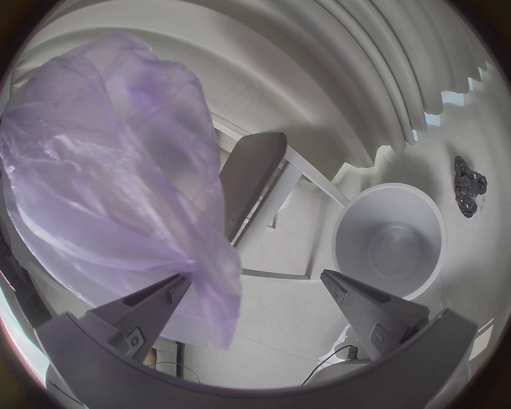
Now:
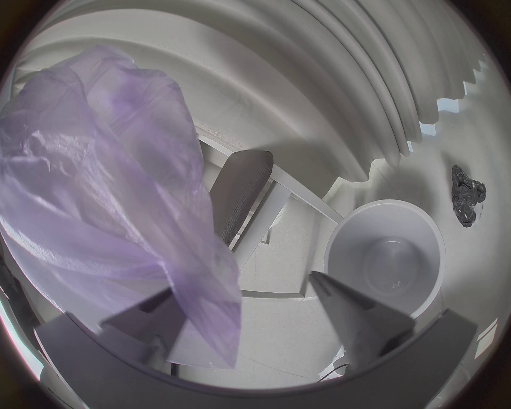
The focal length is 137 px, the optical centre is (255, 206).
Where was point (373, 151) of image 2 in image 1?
[379, 138]
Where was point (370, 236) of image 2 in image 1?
[375, 220]
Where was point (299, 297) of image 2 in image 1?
[304, 279]
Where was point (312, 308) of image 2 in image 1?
[316, 290]
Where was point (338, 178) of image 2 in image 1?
[345, 164]
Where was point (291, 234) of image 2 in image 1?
[298, 218]
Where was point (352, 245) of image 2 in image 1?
[357, 228]
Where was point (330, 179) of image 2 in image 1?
[337, 164]
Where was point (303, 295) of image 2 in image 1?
[308, 278]
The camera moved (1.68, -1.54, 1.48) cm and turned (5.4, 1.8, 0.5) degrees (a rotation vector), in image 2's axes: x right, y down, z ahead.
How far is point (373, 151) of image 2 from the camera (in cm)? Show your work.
In image 1: (379, 138)
Lens distortion: too large to triangulate
Depth by eye: about 37.3 cm
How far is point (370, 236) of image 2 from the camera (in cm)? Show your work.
In image 1: (375, 220)
Lens distortion: too large to triangulate
Depth by eye: about 29.9 cm
